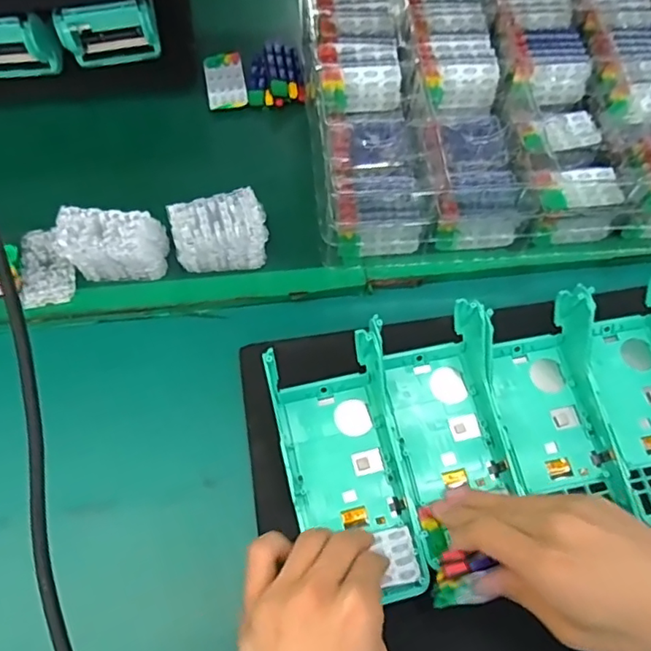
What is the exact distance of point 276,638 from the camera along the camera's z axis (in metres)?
0.269

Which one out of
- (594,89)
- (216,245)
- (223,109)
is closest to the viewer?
(216,245)

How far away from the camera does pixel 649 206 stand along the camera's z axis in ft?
1.401

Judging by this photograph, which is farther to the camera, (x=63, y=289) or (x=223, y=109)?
(x=223, y=109)

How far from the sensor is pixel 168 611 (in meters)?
0.440

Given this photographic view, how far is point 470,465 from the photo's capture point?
15.15 inches

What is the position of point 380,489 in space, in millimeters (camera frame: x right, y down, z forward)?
(39, 114, 379)

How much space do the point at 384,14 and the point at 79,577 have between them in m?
0.523

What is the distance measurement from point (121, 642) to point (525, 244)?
446 mm

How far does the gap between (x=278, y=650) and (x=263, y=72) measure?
482 mm

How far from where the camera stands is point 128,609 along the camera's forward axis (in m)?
0.429

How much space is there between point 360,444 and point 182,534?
183 millimetres

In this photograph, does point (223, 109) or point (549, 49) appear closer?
point (549, 49)

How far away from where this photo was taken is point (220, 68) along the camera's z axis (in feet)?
1.792

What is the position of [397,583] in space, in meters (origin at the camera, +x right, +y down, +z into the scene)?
(0.047, 0.166, 0.349)

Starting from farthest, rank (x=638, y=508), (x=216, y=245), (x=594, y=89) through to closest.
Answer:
(x=594, y=89)
(x=216, y=245)
(x=638, y=508)

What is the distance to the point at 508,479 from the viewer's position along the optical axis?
373 millimetres

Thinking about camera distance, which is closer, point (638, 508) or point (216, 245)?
point (638, 508)

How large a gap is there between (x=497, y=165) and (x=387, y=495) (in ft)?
0.915

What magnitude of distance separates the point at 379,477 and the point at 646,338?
24.0 cm

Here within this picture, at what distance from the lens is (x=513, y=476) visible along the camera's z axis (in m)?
0.372

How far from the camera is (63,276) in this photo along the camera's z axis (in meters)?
0.441

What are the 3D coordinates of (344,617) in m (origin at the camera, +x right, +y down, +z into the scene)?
(0.009, 0.142, 0.265)
